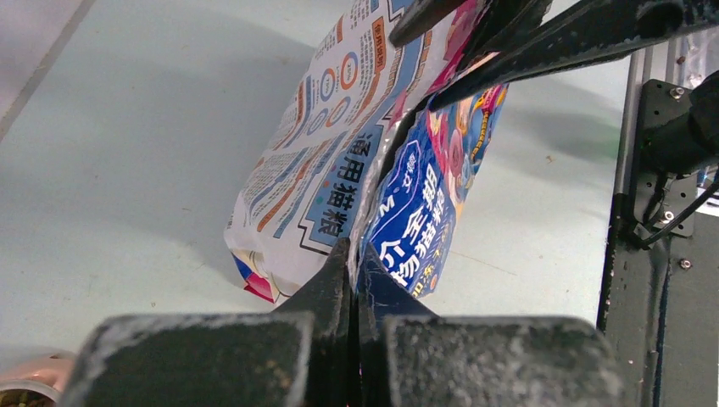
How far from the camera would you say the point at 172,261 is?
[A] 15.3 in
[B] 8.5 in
[A] 15.3 in
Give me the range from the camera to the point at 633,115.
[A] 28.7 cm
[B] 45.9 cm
[B] 45.9 cm
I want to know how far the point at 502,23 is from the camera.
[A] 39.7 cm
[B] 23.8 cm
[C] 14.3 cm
[C] 14.3 cm
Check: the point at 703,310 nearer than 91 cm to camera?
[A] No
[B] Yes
[B] Yes
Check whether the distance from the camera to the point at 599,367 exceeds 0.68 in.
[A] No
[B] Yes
[B] Yes
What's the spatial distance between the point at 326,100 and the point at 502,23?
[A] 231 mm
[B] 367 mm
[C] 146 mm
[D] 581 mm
[C] 146 mm
